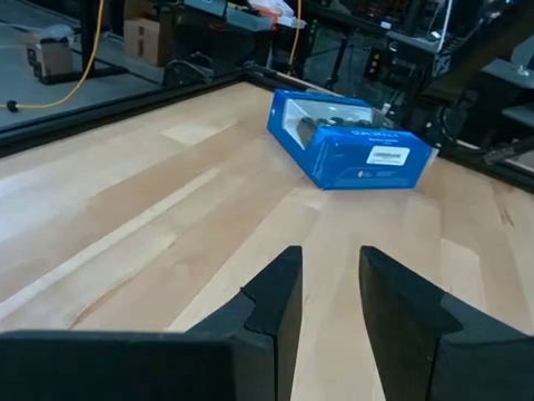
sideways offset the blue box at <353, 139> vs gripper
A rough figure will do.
6 cm right
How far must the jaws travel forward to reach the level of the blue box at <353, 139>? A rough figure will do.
~35 cm
